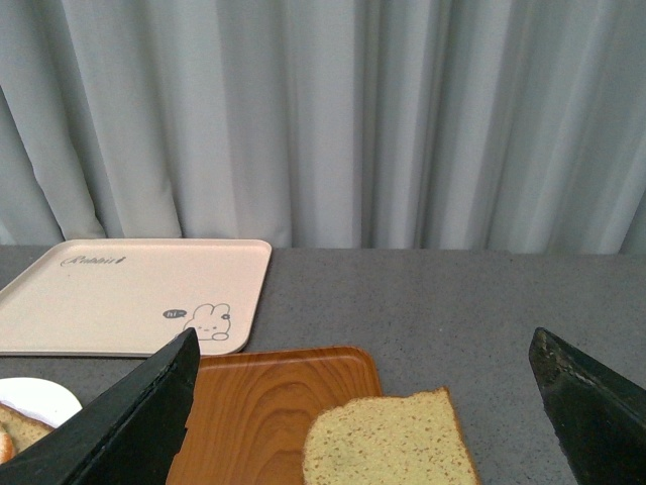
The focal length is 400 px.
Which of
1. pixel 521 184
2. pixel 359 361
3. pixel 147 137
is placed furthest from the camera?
pixel 521 184

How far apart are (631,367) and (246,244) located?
0.561 m

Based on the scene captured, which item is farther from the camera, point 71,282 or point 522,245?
point 522,245

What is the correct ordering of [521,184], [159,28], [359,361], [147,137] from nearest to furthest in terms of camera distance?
1. [359,361]
2. [159,28]
3. [147,137]
4. [521,184]

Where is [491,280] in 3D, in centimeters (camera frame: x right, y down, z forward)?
(25.8, 5.1, 61.8)

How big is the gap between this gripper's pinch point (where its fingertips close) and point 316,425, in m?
0.312

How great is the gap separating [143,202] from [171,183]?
0.177 feet

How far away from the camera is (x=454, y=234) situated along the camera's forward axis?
0.696m

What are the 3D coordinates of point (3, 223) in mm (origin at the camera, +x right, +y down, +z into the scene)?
(-554, -41, 690)

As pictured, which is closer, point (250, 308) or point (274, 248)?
point (250, 308)

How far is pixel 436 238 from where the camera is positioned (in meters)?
0.714

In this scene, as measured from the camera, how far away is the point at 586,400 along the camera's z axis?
0.080 m

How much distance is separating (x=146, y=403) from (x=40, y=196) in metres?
0.734

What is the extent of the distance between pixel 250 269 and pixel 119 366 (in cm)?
23.6

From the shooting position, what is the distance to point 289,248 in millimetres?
713

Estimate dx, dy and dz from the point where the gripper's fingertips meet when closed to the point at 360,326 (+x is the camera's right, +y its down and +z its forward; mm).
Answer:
(41, 82, 427)

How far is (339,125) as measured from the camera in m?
0.597

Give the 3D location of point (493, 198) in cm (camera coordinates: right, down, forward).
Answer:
(28.6, -8.3, 67.7)

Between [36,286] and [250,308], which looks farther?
[36,286]

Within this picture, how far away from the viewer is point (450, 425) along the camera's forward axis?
35.8cm

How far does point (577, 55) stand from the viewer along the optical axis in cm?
54.8

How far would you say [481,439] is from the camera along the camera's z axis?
38.8 centimetres

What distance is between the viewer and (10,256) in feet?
2.244

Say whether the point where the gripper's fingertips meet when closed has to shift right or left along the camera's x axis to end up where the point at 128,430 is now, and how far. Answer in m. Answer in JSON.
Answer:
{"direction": "left", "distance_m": 0.042}

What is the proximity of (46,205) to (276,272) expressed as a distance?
1.323 ft

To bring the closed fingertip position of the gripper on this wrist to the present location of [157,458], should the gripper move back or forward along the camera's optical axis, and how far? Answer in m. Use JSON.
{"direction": "back", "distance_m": 0.020}

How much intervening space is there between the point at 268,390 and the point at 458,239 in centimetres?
42.7
